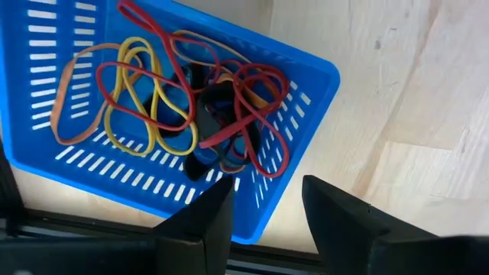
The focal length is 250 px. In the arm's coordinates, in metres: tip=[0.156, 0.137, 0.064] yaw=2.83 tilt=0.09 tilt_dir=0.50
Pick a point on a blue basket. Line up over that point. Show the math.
Blue basket: pixel (145, 182)
Spot straight below the gripper: (267, 134)
Offset right in the picture ≈ -0.076 m
Offset up in the picture ≈ -0.025 m
Picture right, in the arm's axes = (cos(yaw), sin(yaw)) = (cos(2.83), sin(2.83)) = (-0.952, 0.307)
Picture up, in the arm's axes = (-sin(yaw), cos(yaw)) = (-0.307, -0.952)
Move = offset right × picture right + offset up × picture up = -0.076 × (-0.952, 0.307) + (-0.025) × (-0.307, -0.952) = (0.080, 0.000) m
Target = tip + move = (0.156, 0.137) + (0.080, 0.000) = (0.236, 0.137) m
Length of the move = √(0.080² + 0.000²) = 0.080 m
Already lined up (within 0.02 m)? 0.080 ≥ 0.02, so no
